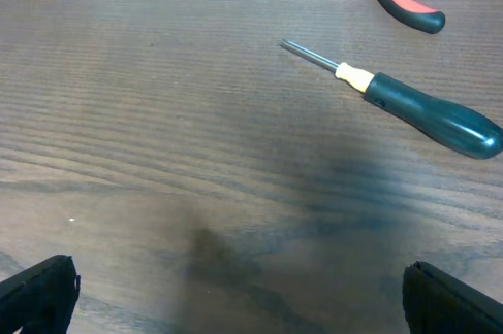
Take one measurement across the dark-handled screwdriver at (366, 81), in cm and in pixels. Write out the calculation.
Real span ≈ 15.0 cm
Endpoints: (283, 40), (502, 149)
Span in the image = sqrt((502 - 283)^2 + (149 - 40)^2) = 245 px
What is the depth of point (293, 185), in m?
0.19
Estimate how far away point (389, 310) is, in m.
0.16
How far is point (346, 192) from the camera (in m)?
0.19
